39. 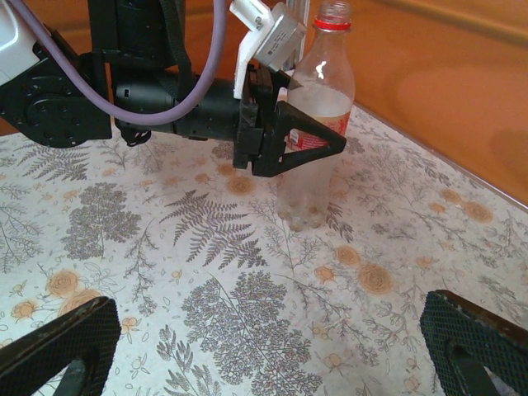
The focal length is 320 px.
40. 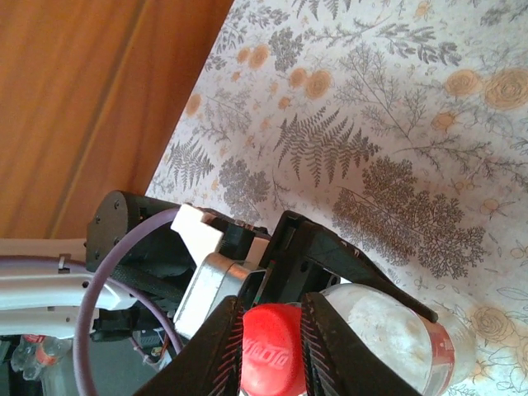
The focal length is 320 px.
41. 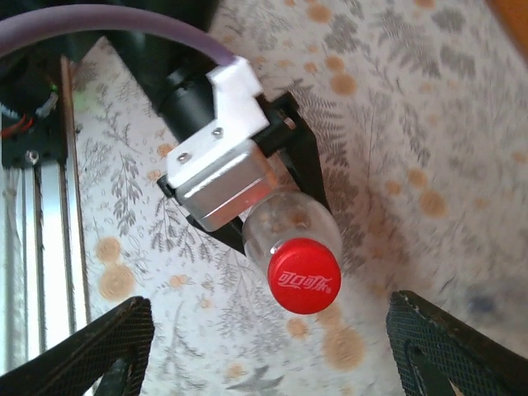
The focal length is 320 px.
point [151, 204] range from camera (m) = 0.397
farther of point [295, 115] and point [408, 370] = point [295, 115]
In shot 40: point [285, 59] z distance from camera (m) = 0.479
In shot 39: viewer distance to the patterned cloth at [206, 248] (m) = 0.375
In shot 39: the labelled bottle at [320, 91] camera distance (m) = 0.281
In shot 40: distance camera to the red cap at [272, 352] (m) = 0.099
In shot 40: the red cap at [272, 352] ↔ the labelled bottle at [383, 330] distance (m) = 0.071
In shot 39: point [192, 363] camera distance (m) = 0.283
